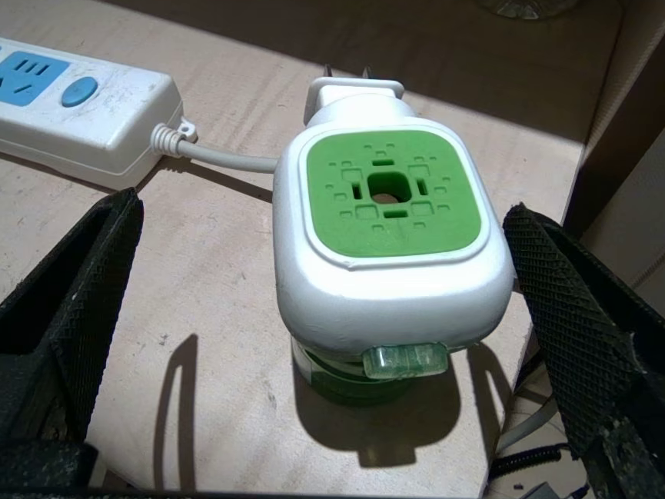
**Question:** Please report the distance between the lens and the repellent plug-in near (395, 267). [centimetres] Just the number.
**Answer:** 10.1

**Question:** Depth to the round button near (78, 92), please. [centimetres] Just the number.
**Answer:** 22.3

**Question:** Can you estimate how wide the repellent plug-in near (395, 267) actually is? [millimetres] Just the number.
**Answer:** 48

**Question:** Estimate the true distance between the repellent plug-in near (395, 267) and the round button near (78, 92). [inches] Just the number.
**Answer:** 7.2

